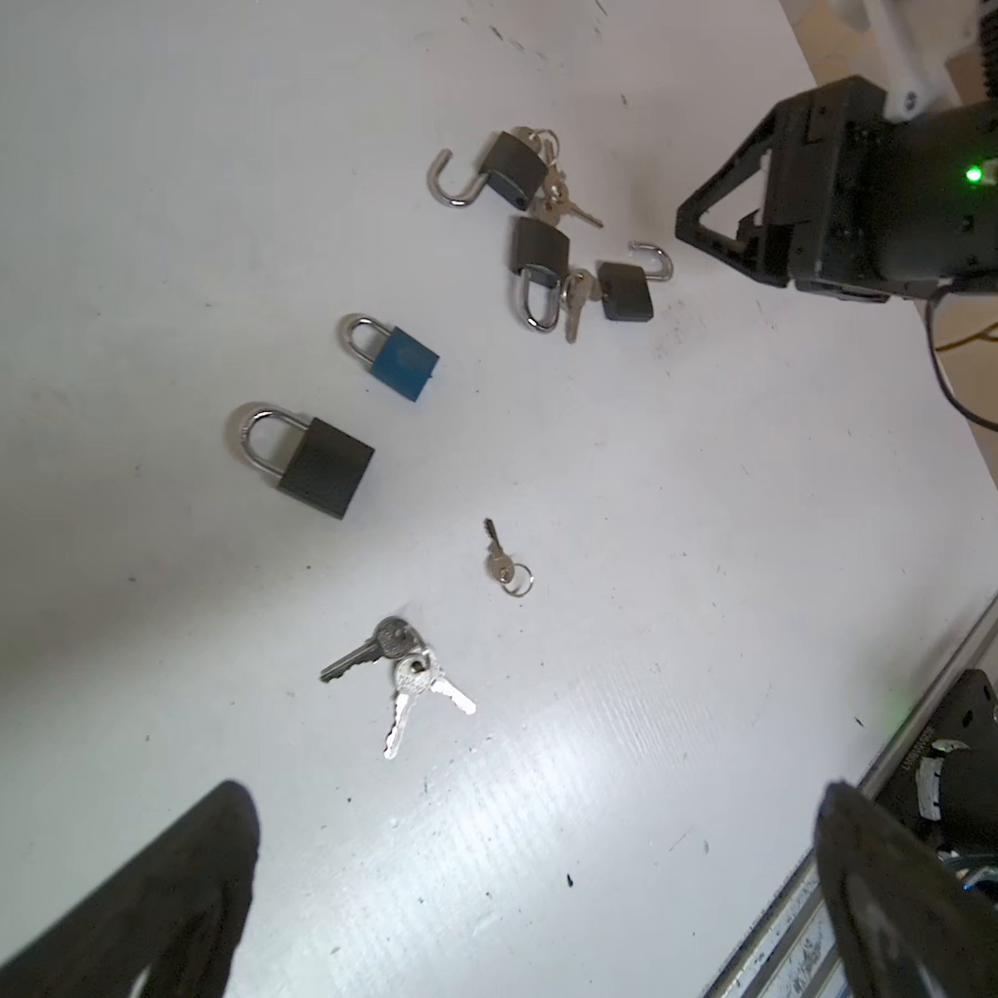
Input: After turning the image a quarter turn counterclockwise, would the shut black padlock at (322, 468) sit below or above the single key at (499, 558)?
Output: Below.
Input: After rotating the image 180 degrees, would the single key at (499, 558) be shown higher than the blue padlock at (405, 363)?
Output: Yes.
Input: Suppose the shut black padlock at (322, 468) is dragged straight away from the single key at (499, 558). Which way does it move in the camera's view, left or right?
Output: Left.
